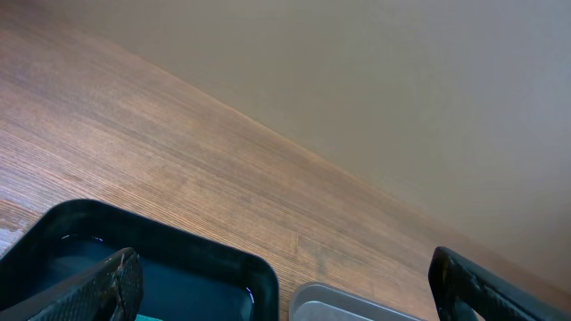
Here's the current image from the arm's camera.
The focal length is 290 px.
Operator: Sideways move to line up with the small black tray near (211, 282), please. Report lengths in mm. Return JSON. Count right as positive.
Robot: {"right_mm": -69}
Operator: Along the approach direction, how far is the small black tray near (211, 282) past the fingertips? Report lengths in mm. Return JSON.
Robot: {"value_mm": 119}
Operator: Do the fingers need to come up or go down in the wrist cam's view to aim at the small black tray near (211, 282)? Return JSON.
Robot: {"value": "down"}
